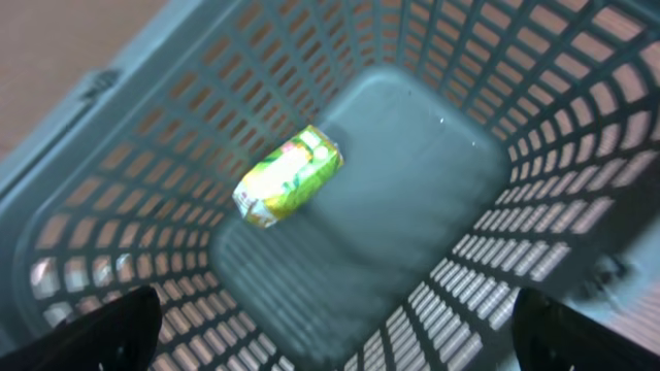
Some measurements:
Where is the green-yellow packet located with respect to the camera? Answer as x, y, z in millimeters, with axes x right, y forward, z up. (-54, 391, 8)
